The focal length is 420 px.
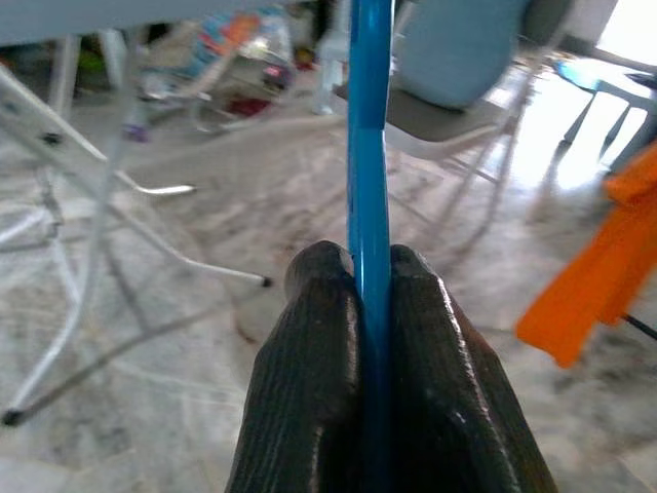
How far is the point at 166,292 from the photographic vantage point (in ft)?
3.467

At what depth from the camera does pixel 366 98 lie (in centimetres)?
8.6

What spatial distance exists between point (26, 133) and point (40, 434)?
0.579m

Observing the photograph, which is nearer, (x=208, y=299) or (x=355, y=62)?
(x=355, y=62)

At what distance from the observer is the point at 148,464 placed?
2.588ft

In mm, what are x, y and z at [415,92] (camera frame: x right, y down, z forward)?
(214, -375, 1029)

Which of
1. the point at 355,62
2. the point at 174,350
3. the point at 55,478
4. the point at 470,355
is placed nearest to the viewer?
the point at 470,355

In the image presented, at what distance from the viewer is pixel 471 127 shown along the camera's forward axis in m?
0.943

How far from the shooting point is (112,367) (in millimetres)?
911

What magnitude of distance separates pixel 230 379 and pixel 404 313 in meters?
0.906

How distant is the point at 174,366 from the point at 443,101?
0.862 metres

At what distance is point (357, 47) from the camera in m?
0.084

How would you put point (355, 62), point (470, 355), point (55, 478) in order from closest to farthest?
point (470, 355) < point (355, 62) < point (55, 478)

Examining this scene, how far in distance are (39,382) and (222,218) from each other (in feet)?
2.036

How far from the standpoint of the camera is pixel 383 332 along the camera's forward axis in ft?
0.230

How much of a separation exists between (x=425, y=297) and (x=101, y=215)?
797 millimetres

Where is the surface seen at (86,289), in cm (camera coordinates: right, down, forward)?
(-47.3, 8.6, 81.4)

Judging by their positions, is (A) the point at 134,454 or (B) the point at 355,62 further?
(A) the point at 134,454

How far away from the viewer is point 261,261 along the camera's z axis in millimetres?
1153

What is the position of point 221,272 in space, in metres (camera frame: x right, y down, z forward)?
(-0.264, 0.069, 1.028)

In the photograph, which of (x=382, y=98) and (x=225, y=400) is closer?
(x=382, y=98)

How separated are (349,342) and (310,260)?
0.075ft

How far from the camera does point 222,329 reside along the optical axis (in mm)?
988
